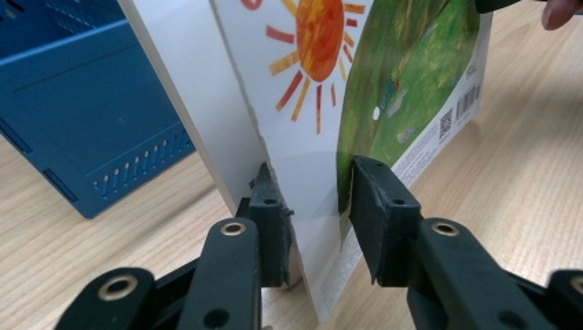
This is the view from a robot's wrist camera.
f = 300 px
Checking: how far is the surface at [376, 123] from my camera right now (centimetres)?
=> Roughly 11.6 cm
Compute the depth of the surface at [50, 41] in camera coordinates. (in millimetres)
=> Roughly 324 mm
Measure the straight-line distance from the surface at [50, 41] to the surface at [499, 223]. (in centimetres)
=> Roughly 44.0 cm
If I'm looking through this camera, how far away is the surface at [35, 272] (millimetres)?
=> Roughly 152 mm
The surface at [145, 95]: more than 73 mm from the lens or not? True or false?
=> True
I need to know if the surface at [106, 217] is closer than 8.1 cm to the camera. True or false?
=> False
